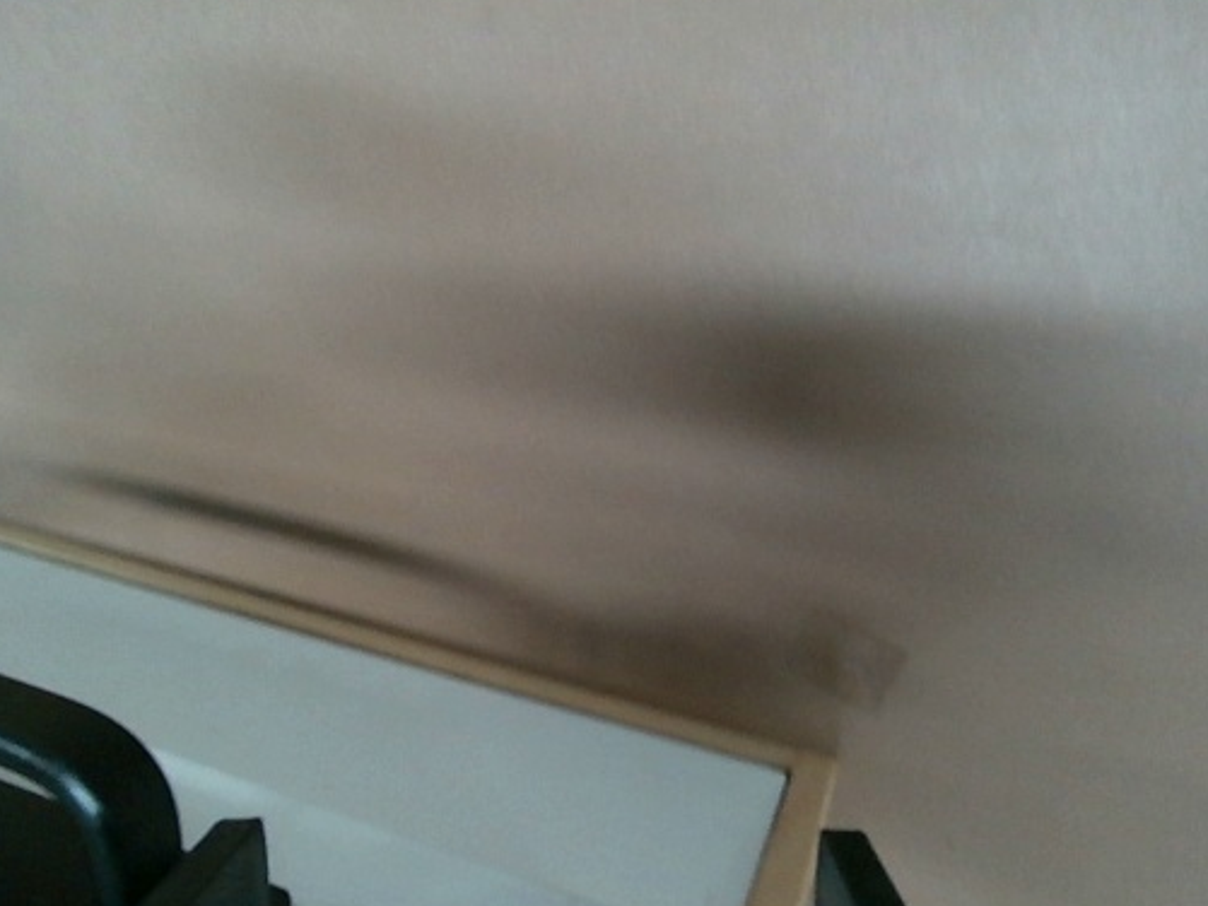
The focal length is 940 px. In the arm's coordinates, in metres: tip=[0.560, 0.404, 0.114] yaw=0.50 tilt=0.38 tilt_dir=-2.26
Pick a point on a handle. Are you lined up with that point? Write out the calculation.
Handle: pixel (54, 757)
Where the gripper would land: (709, 621)
Gap right in the picture ≈ -0.070 m
Gap up in the picture ≈ 0.024 m (as if seen from straight overhead; perspective puts the point's pixel below the landing spot)
Picture right, in the arm's axes = (cos(yaw), sin(yaw)) = (cos(0.50), sin(0.50)) = (0.878, 0.479)
Picture up, in the arm's axes = (-sin(yaw), cos(yaw)) = (-0.479, 0.878)
Move = gap right × picture right + gap up × picture up = -0.070 × (0.878, 0.479) + 0.024 × (-0.479, 0.878) = (-0.073, -0.012) m
Target = tip + move = (0.560, 0.404) + (-0.073, -0.012) = (0.487, 0.392) m
Length of the move = √((-0.073)² + (-0.012)²) = 0.074 m
Lined up (within 0.02 m)? 0.074 ≥ 0.02, so no
